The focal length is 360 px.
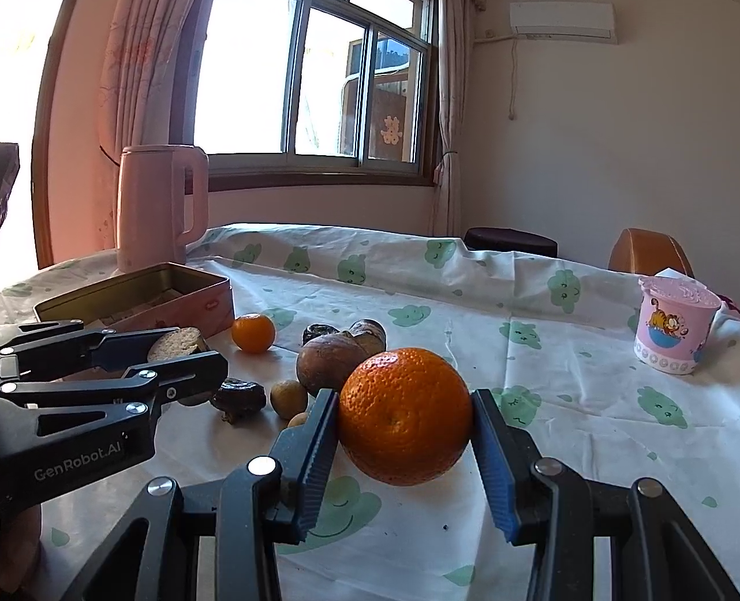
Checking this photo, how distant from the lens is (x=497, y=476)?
73mm

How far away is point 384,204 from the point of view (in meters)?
2.103

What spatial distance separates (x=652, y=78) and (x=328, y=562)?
2.815 m

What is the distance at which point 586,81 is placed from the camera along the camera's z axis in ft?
5.816

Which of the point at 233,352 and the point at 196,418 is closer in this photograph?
the point at 196,418

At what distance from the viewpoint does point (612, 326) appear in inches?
14.27

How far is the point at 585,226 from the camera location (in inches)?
82.24

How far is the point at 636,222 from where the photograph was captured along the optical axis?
1.838 metres

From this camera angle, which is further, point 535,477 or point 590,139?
point 590,139

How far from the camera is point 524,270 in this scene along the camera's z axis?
43.4 cm

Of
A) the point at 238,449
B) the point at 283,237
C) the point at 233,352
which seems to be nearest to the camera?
the point at 238,449

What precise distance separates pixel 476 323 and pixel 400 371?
0.960 ft

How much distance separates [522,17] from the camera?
1.800 metres

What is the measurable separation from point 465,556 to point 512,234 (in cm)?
229.3

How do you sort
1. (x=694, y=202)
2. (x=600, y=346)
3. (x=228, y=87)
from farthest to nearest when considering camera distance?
(x=694, y=202)
(x=228, y=87)
(x=600, y=346)

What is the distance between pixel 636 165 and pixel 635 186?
0.146 m

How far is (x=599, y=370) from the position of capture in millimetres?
280

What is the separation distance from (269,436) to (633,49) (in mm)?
2875

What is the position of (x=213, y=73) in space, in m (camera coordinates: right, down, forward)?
(-0.684, -0.951, 1.164)

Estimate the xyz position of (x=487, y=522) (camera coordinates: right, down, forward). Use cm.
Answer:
(5.5, 10.9, 14.1)

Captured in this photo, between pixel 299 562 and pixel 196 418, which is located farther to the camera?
pixel 196 418

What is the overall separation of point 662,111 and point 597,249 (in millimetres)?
1142

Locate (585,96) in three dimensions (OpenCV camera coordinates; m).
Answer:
(1.451, -1.444, 1.820)
